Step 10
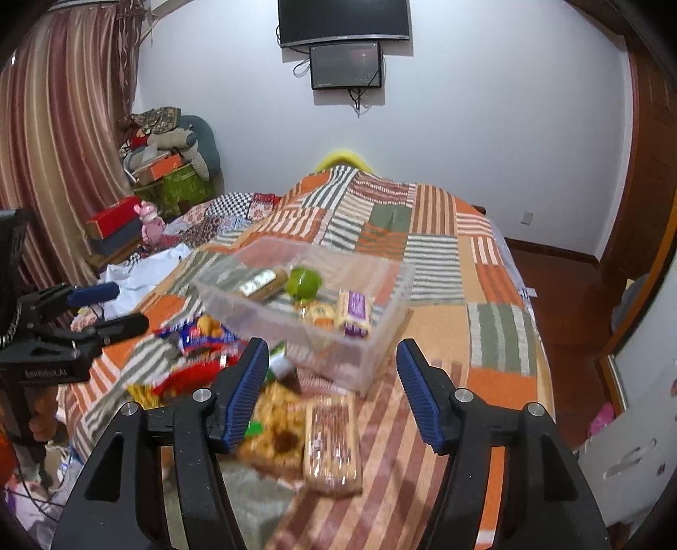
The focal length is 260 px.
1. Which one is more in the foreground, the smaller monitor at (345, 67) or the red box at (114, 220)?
The red box
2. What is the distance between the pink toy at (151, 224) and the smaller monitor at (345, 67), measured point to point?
125.0 centimetres
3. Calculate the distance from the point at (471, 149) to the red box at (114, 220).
189.9 centimetres
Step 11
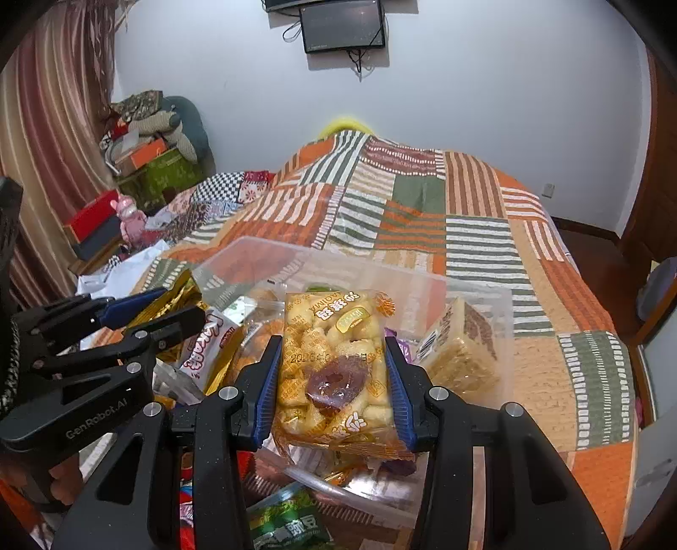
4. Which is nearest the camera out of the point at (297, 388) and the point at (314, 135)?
The point at (297, 388)
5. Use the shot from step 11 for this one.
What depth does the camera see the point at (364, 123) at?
119.6 centimetres
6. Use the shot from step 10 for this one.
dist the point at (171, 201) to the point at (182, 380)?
155.5 centimetres
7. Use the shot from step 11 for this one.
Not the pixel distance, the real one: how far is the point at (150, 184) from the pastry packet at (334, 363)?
155.4 centimetres
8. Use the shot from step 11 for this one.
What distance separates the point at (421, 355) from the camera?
16.4 centimetres
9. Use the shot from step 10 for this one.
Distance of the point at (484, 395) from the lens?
22.5 centimetres
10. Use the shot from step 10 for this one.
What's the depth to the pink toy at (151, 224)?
94.4 centimetres
